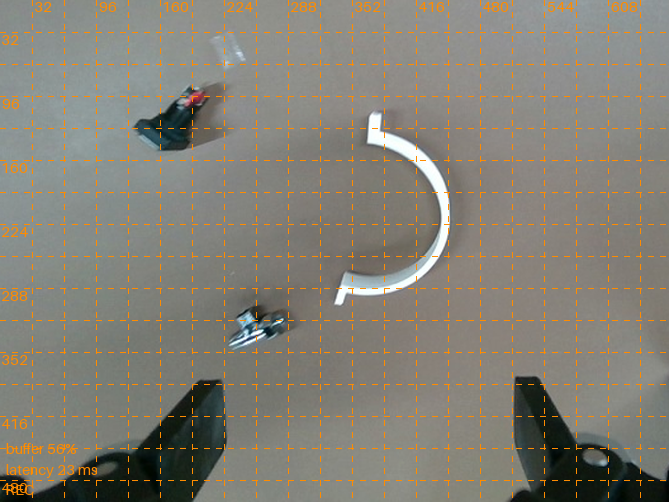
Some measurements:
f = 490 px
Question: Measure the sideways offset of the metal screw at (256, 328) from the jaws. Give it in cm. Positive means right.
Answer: -14.6

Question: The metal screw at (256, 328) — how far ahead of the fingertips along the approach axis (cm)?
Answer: 34.8

